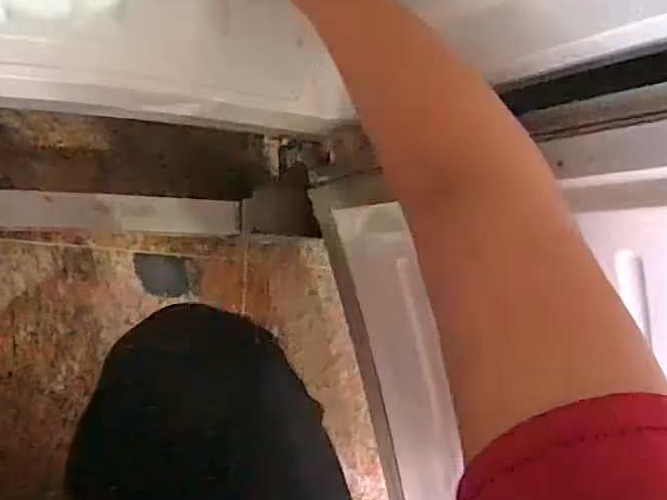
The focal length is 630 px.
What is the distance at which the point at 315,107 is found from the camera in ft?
1.713

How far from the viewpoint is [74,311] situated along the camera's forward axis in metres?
0.590

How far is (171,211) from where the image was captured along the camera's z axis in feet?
1.844

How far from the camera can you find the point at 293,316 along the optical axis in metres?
0.746

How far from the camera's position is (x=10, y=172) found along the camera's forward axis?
1.894 feet

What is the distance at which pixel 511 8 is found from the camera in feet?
1.147

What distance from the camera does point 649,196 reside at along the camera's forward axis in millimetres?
303

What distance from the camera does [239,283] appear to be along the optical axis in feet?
2.324

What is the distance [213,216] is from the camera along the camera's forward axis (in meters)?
0.587
